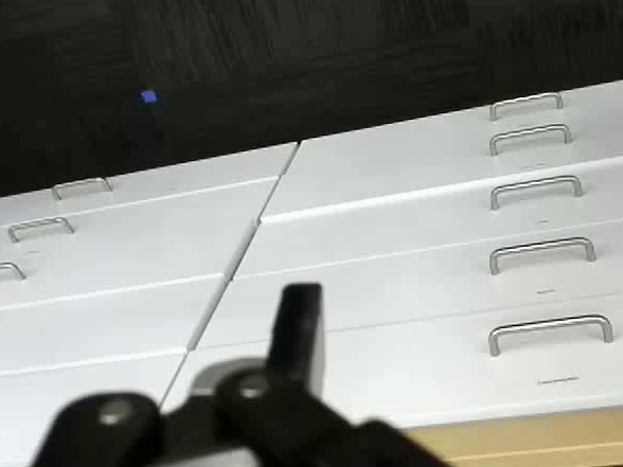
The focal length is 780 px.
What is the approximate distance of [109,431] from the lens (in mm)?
105

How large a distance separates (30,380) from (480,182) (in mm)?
601

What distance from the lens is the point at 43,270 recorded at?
3.876 ft

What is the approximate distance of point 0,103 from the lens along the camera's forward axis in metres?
1.58

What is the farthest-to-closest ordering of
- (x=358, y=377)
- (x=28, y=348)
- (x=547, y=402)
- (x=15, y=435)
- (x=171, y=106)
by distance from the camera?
(x=171, y=106), (x=28, y=348), (x=15, y=435), (x=358, y=377), (x=547, y=402)

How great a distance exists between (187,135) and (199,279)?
1.910ft

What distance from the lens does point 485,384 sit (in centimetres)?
67.6

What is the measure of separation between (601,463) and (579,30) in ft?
2.96

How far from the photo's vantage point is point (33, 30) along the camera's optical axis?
4.875ft

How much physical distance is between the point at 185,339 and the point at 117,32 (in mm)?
769

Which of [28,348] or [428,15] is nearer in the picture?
[28,348]

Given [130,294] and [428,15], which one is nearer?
[130,294]

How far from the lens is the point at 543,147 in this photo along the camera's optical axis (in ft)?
3.48

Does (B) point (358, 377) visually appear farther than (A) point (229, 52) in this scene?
No

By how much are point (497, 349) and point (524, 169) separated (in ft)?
1.27

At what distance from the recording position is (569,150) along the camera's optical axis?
1.03 meters

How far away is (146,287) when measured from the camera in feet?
3.40

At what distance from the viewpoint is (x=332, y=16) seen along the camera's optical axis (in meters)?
1.36

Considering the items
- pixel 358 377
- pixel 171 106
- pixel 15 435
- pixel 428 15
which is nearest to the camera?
pixel 358 377

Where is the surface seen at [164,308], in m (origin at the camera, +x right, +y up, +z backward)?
(-0.178, -0.092, -0.976)

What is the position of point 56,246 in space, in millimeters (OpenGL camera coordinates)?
(-390, -20, -1249)

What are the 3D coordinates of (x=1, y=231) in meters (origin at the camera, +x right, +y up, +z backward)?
(-0.520, 0.003, -1.377)

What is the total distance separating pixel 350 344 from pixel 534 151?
0.44m
